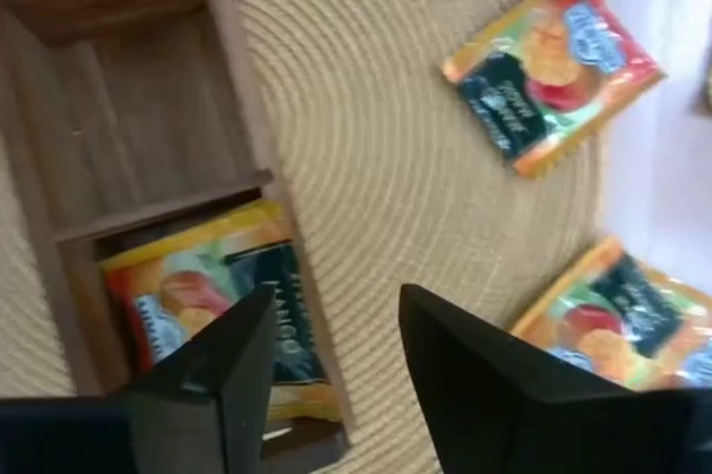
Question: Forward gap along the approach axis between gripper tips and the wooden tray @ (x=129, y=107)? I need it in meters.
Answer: approximately 0.089 m

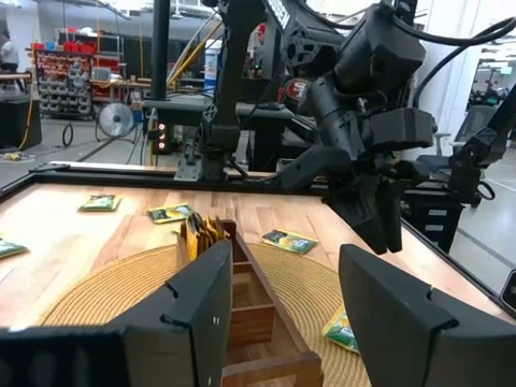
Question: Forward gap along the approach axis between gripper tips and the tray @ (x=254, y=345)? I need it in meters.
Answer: approximately 0.150 m

